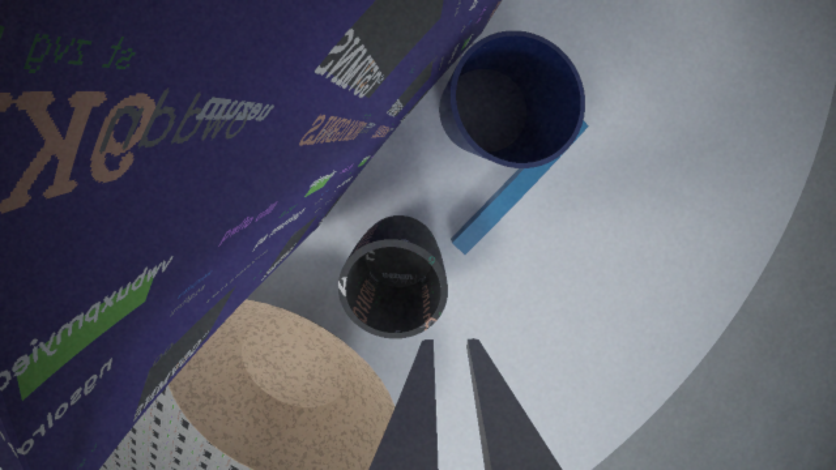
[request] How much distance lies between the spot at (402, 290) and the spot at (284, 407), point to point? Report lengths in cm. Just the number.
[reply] 18.2
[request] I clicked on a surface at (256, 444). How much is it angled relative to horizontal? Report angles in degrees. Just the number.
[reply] 53
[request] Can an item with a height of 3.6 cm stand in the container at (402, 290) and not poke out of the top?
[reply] Yep.
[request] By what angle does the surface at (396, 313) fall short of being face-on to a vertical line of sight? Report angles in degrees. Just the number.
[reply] 89
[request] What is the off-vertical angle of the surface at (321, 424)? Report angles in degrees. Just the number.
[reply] 39
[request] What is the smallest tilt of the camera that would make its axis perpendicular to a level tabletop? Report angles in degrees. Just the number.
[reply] 16
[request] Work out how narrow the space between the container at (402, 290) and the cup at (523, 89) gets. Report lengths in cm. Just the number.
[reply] 5.7
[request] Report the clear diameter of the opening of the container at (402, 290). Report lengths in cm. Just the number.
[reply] 5.4
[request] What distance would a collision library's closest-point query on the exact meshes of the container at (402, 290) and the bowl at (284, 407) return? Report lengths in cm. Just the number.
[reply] 1.8
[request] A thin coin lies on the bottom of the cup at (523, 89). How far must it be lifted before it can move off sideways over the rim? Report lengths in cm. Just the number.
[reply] 8.6
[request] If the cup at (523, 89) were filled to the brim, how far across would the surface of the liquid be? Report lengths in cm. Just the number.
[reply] 5.8
